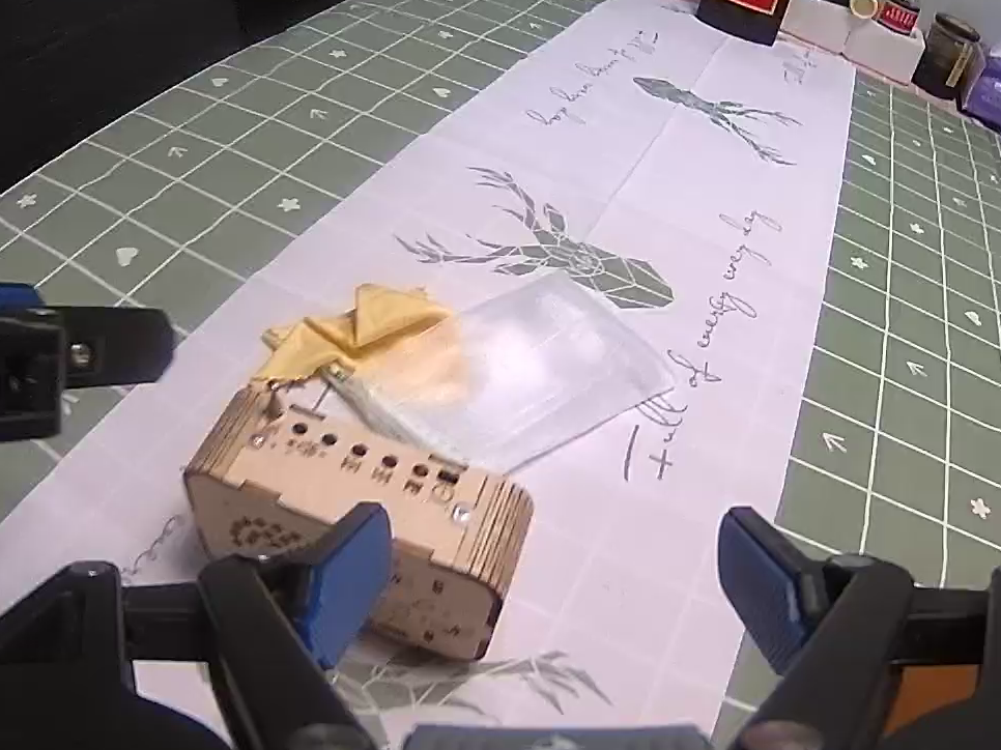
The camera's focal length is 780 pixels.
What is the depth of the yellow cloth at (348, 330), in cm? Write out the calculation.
Physical size ≈ 9.3 cm
Opposite edges: (255, 375), (426, 294)
Size in the image = √((426 - 255)² + (375 - 294)²) = 189 px
Distance from the camera = focal length · physical size / size in the image = 780 · 9.3 / 189 = 38.4 cm
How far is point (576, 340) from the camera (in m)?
0.401
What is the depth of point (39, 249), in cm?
37.7
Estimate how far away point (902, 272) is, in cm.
54.9
